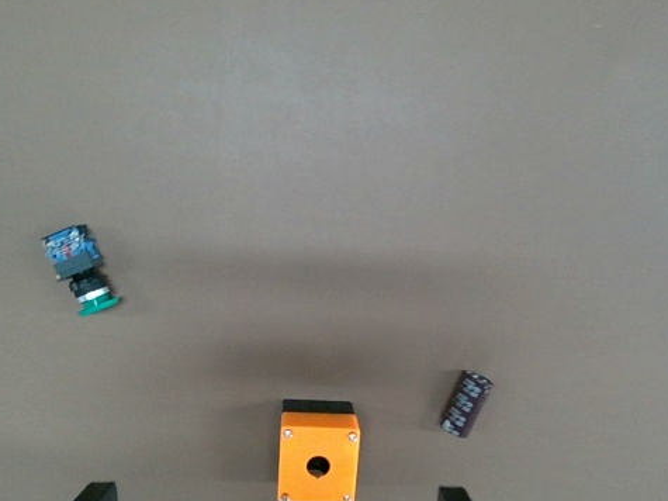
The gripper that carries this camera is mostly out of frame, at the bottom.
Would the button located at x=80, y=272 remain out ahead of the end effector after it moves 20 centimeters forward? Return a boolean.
true
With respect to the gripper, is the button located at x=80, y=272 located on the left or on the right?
left
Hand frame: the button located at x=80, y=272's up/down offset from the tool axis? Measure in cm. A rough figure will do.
up: 5 centimeters
